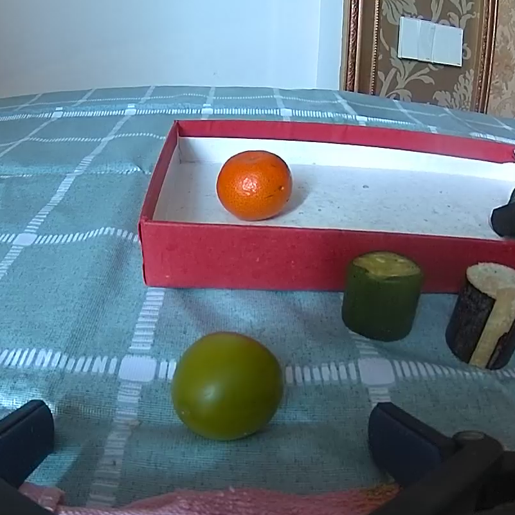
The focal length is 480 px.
gripper opening for the green round fruit at (226,384): 33 millimeters
the red box at (419,196) range from camera: 324 millimeters
